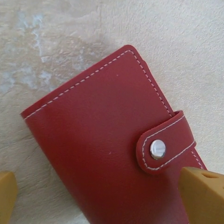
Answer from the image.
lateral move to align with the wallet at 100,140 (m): 0.002 to the right
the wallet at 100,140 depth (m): 0.086
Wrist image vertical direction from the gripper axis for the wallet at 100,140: up
